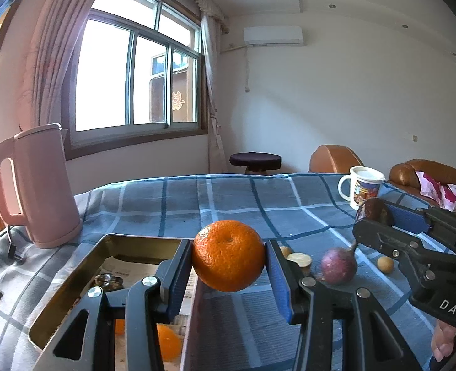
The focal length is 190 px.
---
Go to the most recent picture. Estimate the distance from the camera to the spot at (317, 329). 0.046 m
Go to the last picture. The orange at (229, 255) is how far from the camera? 0.101 m
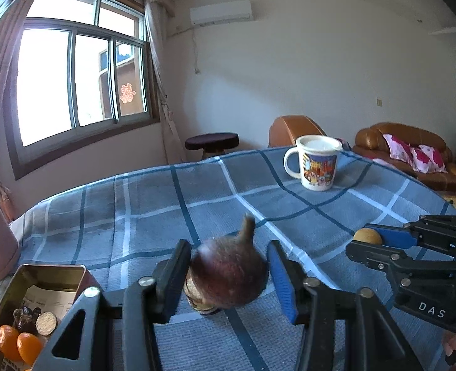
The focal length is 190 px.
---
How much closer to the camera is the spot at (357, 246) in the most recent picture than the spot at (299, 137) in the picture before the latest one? 2.278 m
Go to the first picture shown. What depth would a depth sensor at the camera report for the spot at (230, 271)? 0.097 m
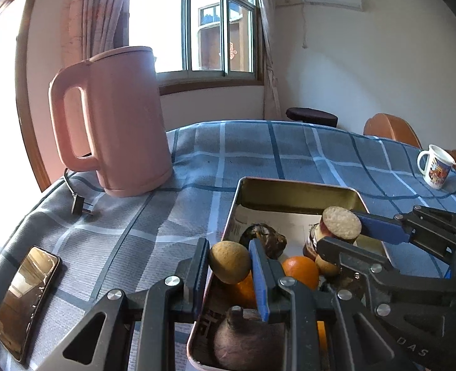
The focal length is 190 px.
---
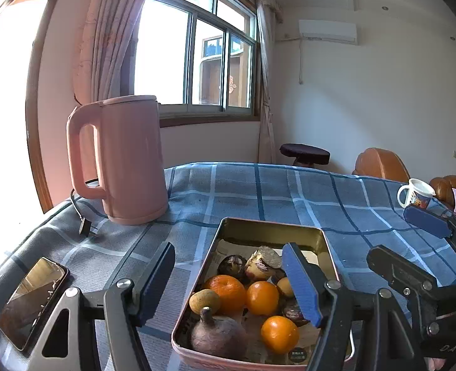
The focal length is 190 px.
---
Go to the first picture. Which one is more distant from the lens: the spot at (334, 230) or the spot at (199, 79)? The spot at (199, 79)
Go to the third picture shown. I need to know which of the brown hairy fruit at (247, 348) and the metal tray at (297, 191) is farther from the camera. The metal tray
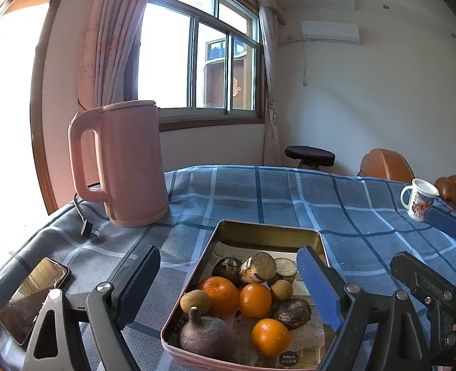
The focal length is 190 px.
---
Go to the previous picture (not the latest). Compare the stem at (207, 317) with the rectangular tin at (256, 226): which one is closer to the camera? The stem
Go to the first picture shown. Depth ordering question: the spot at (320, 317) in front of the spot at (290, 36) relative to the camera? Yes
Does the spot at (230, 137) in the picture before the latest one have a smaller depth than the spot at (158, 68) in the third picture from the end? No
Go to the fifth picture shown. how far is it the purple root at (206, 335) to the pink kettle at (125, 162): 0.290 m
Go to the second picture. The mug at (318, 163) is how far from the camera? 0.345 m
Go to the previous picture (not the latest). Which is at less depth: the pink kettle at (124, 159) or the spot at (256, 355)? The spot at (256, 355)
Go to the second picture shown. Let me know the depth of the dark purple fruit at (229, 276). 0.098 m
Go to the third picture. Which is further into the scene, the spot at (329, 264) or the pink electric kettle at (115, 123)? The pink electric kettle at (115, 123)
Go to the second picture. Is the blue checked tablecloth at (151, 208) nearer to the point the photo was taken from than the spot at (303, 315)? No
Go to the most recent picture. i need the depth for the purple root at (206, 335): 0.112 m
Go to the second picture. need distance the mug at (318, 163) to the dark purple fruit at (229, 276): 0.317 m
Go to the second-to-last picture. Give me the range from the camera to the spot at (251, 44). 1.937 m
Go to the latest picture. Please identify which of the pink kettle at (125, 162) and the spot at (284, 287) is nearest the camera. The spot at (284, 287)
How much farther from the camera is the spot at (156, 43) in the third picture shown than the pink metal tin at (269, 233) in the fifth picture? 0.696 m
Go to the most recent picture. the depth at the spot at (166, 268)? 0.237 m
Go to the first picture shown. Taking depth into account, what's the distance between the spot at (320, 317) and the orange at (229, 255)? 0.060 m
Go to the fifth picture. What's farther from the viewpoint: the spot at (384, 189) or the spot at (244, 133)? The spot at (244, 133)
